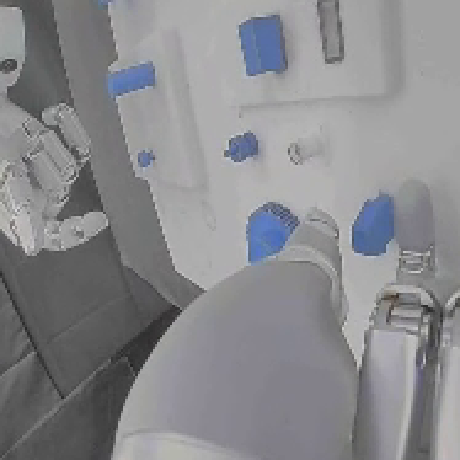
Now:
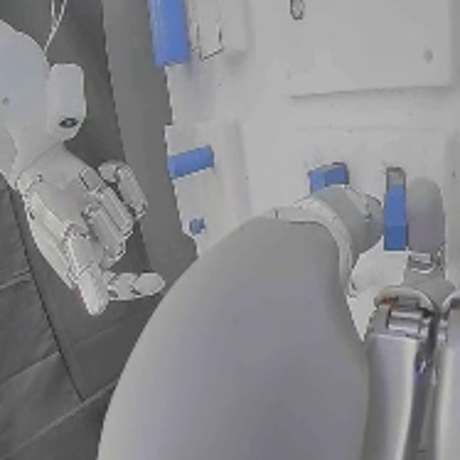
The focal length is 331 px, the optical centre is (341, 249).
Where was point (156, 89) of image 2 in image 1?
[100, 31]
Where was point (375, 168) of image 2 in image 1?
[306, 5]
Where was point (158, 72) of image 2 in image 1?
[102, 13]
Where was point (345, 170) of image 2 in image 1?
[278, 21]
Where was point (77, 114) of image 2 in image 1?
[17, 54]
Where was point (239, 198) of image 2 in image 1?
[182, 107]
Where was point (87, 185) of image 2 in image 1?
[29, 132]
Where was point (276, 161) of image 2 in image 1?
[214, 50]
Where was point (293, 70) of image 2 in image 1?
out of view
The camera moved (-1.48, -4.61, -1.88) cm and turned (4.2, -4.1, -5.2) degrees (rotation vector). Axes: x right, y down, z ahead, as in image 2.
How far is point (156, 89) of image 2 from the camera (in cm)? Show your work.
Match in image 1: (100, 31)
Lens distortion: too large to triangulate
Depth by eye ≈ 37.1 cm
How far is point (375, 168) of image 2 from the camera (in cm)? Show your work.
Match in image 1: (306, 5)
Lens distortion: too large to triangulate
Depth by eye ≈ 15.8 cm
